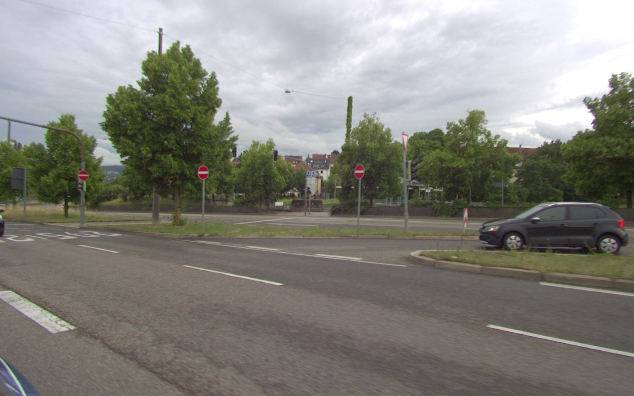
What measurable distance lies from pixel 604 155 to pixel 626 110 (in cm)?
404

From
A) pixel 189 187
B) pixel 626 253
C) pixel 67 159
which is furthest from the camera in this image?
pixel 67 159

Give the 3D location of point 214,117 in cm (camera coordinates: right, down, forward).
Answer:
(-571, -437, 2115)

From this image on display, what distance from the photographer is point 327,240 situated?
1512 centimetres

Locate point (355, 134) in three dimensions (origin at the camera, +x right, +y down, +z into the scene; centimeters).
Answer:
(366, -584, 3586)

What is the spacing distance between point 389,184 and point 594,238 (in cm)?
2528

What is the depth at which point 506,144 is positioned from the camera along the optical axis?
96.6 feet

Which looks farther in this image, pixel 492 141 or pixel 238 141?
pixel 492 141

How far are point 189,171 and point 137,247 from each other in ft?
26.2

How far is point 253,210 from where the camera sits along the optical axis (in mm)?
47067

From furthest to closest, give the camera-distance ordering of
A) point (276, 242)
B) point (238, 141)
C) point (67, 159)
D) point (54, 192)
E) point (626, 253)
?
point (67, 159), point (54, 192), point (238, 141), point (276, 242), point (626, 253)

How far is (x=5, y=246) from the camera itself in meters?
13.1

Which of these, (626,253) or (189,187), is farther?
(189,187)

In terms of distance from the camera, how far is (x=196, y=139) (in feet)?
65.2

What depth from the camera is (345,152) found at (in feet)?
115

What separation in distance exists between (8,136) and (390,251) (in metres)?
55.6

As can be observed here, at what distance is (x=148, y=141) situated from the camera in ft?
61.2

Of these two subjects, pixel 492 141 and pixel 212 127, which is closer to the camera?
pixel 212 127

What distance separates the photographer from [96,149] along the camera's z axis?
32807 mm

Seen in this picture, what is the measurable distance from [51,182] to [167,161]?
56.0 feet

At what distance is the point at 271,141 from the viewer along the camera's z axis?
46.1 m

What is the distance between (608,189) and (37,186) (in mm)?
41689

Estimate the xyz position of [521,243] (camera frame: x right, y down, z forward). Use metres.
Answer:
(6.06, 1.29, 11.35)
